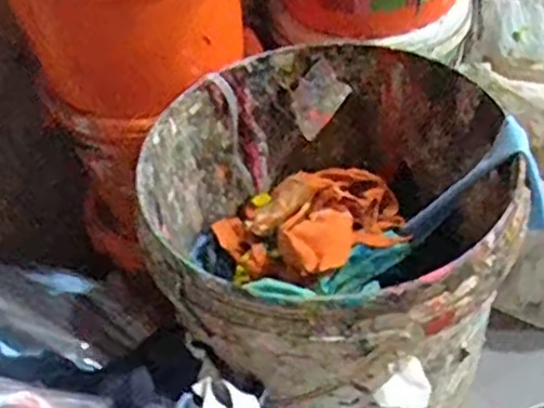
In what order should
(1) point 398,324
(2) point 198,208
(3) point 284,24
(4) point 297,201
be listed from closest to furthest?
1. (1) point 398,324
2. (4) point 297,201
3. (2) point 198,208
4. (3) point 284,24

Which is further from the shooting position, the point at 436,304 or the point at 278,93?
the point at 278,93

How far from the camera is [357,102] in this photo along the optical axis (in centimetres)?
73.0

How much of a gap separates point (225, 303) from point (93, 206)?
0.352m

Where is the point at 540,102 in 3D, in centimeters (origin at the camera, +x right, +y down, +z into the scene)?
(27.8, -10.6, 76.3)

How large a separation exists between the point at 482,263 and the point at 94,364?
1.036 ft

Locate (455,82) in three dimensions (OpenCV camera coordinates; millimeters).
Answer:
(161, -106, 651)

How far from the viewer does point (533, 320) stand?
2.863ft

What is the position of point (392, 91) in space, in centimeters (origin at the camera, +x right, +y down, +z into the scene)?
(11.2, -10.5, 70.1)

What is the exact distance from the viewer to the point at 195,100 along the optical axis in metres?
0.673

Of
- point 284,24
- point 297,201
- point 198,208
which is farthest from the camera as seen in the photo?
point 284,24

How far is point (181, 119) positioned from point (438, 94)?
229 millimetres

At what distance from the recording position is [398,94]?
0.700 meters

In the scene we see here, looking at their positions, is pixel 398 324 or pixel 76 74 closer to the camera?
pixel 398 324

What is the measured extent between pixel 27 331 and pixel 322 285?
24.8 centimetres

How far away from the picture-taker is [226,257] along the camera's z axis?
0.699 metres

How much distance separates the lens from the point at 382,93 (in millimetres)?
709

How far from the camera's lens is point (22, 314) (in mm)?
649

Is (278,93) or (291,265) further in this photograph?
(278,93)

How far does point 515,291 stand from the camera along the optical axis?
34.04 inches

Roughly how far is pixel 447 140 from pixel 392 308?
0.820 feet

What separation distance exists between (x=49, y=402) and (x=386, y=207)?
34.3cm

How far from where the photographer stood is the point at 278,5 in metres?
0.815
